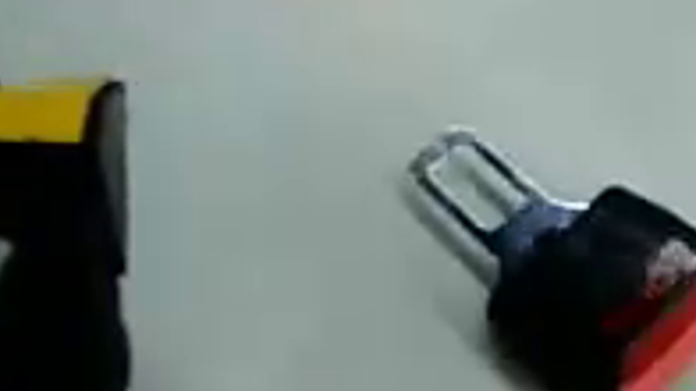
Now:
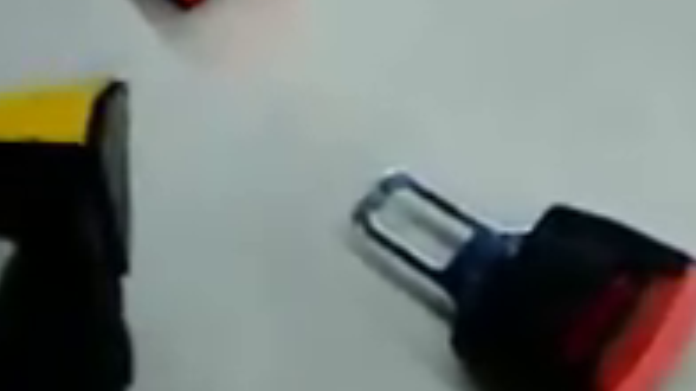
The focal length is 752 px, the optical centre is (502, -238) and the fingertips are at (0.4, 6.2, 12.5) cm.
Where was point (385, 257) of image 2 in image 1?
[437, 213]
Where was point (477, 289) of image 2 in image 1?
[521, 258]
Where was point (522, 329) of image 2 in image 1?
[561, 304]
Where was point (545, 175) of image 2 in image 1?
[611, 154]
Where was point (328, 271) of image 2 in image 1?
[376, 223]
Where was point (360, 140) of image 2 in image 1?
[429, 91]
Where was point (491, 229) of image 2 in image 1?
[546, 200]
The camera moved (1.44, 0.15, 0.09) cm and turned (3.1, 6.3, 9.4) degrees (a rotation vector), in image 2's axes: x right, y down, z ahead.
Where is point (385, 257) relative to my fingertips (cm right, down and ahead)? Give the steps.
Same point in image 1: (437, 213)
Lens distortion: too large to triangulate
Depth ≈ 16.2 cm
Right of the camera ≈ -3.0 cm
Down from the camera ≈ 12.8 cm
From the fingertips = (right, down, depth) − fingertips = (-3.0, 12.8, 16.2) − (0.4, 6.2, 12.5) = (-3.4, 6.6, 3.7) cm
Would the fingertips close on that exact spot? no
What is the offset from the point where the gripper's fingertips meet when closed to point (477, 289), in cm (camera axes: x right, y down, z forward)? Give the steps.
Same point in image 1: (521, 258)
Lens distortion: too large to triangulate
Depth ≈ 13.6 cm
Right of the camera ≈ -0.5 cm
Down from the camera ≈ 11.6 cm
From the fingertips = (right, down, depth) − fingertips = (-0.5, 11.6, 13.6) − (0.4, 6.2, 12.5) = (-0.9, 5.4, 1.1) cm
Would the fingertips close on that exact spot? no
